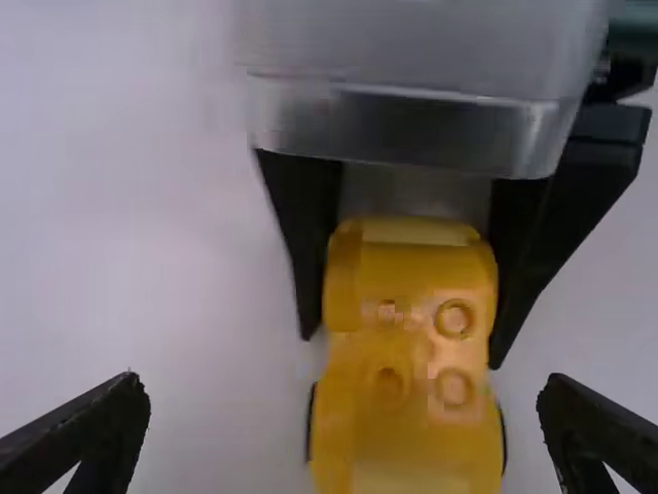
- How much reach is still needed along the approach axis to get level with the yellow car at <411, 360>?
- About 2.3 cm
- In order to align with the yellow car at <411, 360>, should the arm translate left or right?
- Right
